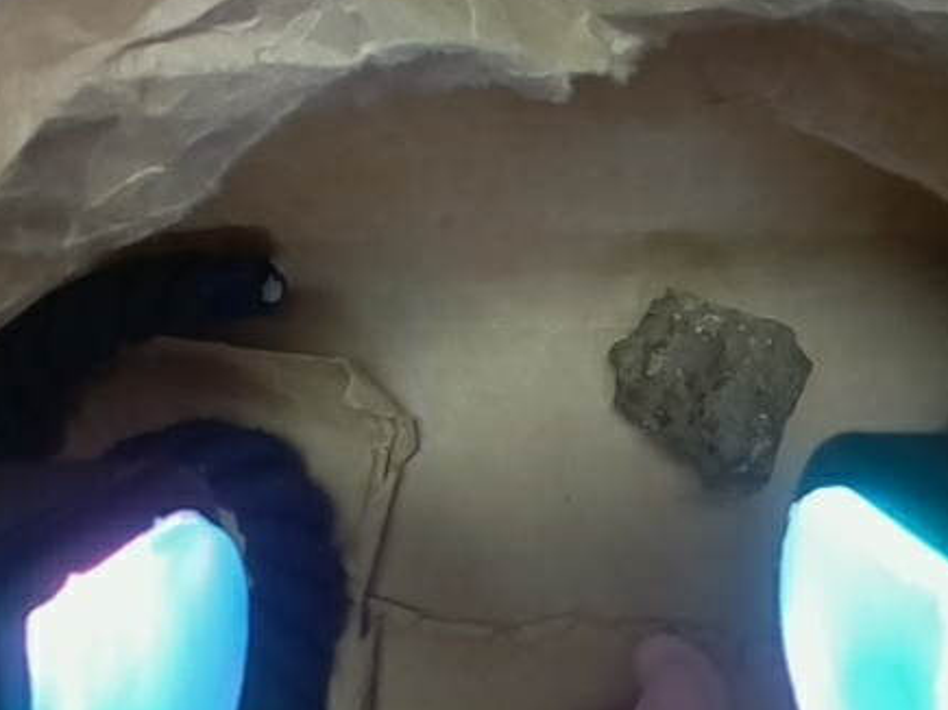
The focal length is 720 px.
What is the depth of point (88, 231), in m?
0.07
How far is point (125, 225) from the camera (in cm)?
6.9
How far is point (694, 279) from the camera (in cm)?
14.6
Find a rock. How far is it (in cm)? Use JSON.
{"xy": [711, 375], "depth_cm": 12.7}
